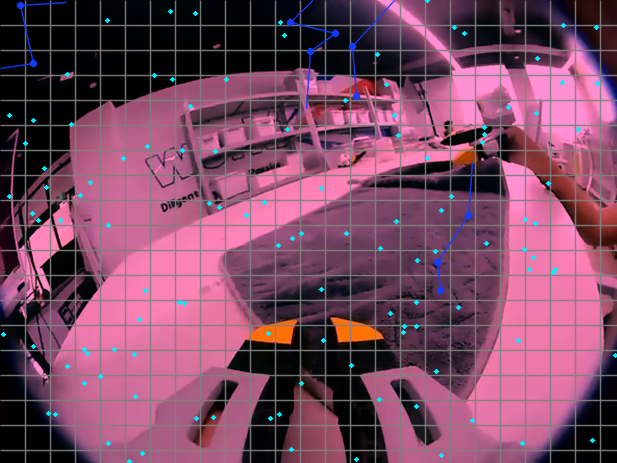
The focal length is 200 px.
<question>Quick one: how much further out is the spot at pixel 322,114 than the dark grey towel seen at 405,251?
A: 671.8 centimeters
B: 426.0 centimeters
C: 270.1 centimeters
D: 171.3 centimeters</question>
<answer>C</answer>
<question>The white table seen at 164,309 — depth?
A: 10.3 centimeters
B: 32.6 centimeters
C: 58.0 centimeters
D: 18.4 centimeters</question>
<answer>D</answer>
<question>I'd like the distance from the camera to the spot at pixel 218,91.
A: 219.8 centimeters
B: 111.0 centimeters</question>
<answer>A</answer>
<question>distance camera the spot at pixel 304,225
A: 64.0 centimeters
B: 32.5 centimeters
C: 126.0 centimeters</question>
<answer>B</answer>
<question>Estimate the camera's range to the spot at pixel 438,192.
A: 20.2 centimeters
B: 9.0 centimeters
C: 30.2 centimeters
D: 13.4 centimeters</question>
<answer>C</answer>
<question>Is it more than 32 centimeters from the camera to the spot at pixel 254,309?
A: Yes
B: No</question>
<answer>B</answer>
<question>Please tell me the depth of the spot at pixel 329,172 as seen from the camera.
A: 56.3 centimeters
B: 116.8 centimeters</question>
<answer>B</answer>
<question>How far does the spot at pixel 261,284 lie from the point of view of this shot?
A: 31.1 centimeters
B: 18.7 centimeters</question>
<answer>B</answer>
